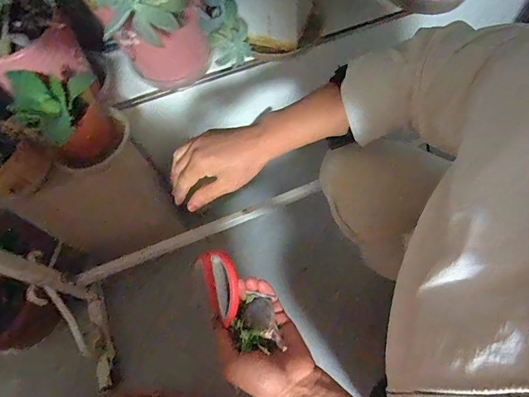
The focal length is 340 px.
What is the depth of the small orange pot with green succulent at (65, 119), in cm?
53.5
